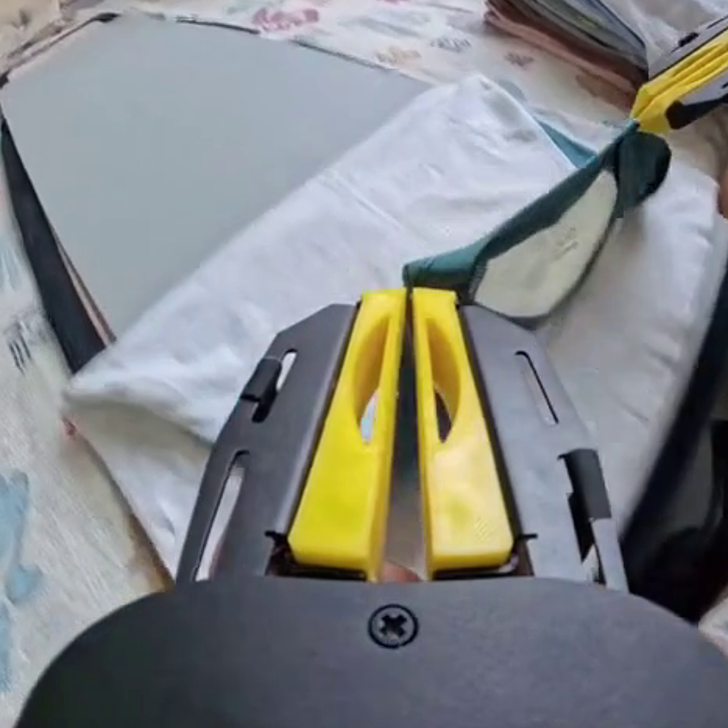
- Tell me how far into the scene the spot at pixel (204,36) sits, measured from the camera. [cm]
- Looks like 73.2 cm.
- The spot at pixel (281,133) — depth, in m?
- 0.496 m from the camera.
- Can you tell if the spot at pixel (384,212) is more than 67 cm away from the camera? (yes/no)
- no
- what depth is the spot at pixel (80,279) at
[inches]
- It's 16.9 in away.
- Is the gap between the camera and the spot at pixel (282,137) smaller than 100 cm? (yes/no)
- yes
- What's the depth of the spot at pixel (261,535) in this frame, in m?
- 0.069 m or so.
